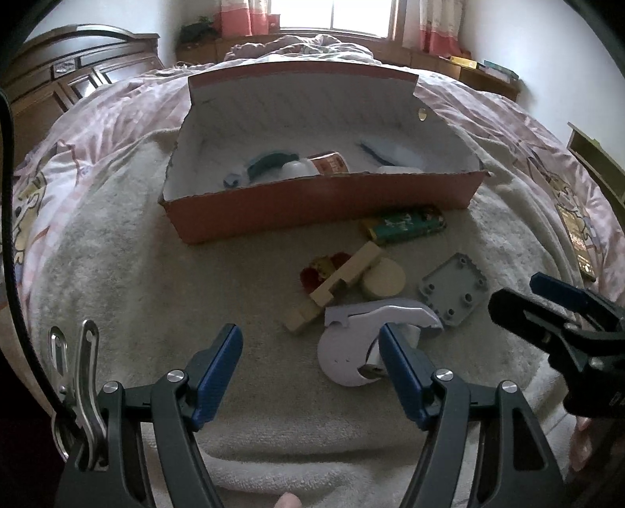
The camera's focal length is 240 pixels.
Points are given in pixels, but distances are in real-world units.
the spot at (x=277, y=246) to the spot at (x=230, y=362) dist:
0.100m
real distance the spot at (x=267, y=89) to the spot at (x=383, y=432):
0.323m
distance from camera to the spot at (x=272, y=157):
0.208m
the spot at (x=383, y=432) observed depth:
0.109m
